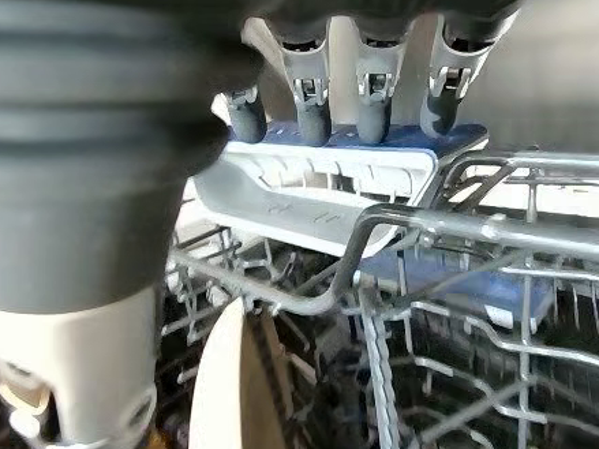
the spot at column 75, row 441 distance from viewpoint (inches) = 3
the spot at column 371, row 101 depth from viewpoint (inches) = 6
the spot at column 103, row 135 compared to the spot at column 280, row 8, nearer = spot at column 103, row 135
farther object (the spot at column 77, row 401 | the spot at column 92, row 52) = spot at column 77, row 401
the spot at column 234, row 86 camera depth (inches) = 2
